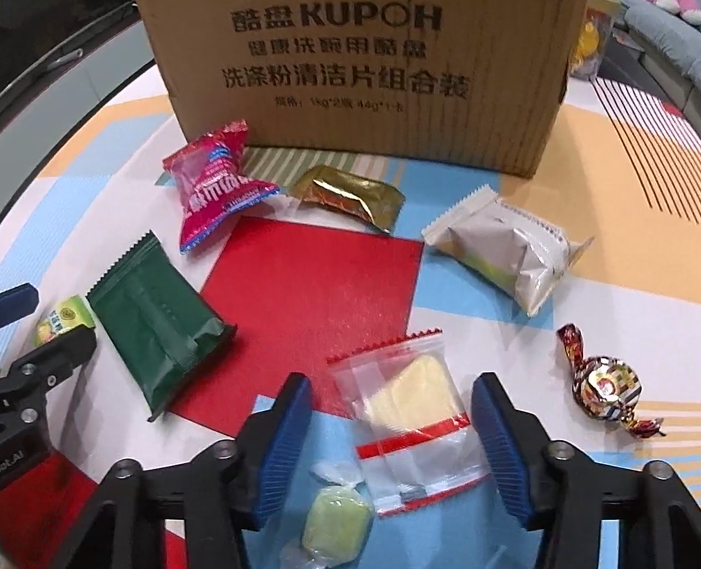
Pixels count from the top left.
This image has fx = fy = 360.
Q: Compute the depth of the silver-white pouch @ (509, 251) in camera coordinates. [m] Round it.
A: About 0.13 m.
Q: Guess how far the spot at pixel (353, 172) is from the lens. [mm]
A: The depth is 199 mm.
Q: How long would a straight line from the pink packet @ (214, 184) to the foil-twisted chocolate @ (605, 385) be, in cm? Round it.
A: Around 19 cm, point to point.
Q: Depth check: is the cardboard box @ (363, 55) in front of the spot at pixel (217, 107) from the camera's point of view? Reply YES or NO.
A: YES
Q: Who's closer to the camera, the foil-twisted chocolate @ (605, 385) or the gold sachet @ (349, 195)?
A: The foil-twisted chocolate, by the look of it.
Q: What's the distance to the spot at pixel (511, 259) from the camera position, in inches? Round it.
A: Roughly 5 in from the viewpoint.
